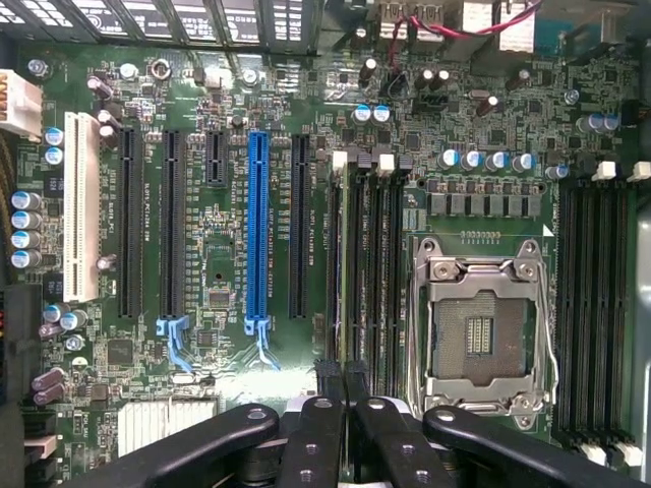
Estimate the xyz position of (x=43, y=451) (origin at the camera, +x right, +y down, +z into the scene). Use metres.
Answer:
(-0.132, 0.096, 0.186)

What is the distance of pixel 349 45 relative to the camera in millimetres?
203

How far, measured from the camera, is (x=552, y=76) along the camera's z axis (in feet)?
0.701

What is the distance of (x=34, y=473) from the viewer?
0.185 metres

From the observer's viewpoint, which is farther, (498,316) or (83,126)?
(498,316)

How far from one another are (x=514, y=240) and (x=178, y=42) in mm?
197

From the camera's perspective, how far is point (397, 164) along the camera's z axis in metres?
0.191

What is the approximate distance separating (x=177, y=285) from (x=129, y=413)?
65 millimetres

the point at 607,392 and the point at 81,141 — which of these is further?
the point at 607,392

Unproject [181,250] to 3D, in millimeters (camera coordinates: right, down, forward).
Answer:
(-70, 1, 195)

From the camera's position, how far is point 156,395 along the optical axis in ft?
0.647

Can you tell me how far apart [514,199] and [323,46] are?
0.126 m

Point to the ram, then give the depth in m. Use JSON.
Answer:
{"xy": [345, 264], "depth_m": 0.199}

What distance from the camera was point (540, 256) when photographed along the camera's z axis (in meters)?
0.214

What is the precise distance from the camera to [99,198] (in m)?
0.192

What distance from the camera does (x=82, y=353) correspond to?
194 mm

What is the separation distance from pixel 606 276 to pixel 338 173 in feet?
0.512
